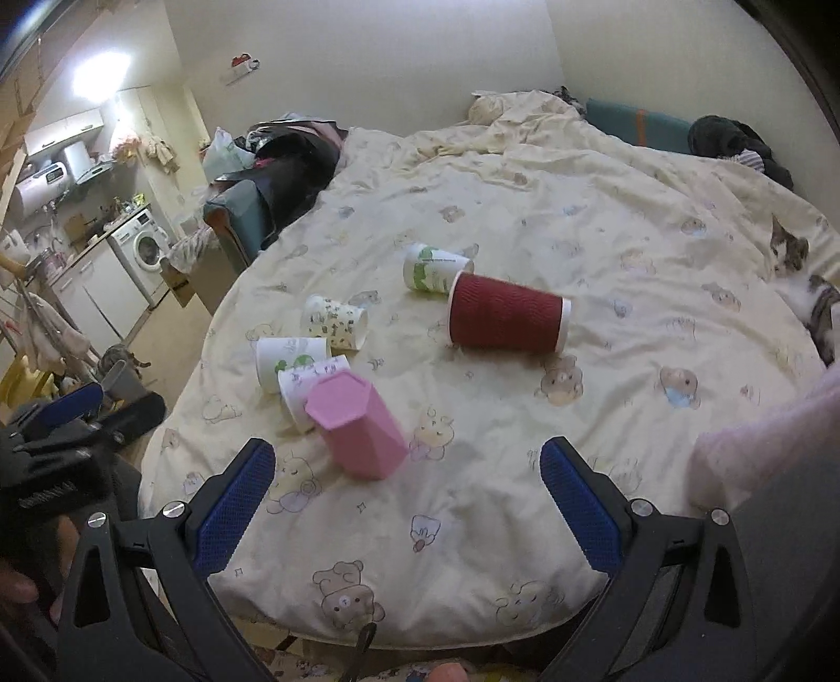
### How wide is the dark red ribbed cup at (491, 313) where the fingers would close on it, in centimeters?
7.3 cm

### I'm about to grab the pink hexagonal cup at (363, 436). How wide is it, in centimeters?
5.2 cm

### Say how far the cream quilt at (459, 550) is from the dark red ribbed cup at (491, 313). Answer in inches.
9.0 in

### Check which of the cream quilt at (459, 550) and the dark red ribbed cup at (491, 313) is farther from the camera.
The dark red ribbed cup

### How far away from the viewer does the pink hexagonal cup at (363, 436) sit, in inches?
9.0 in

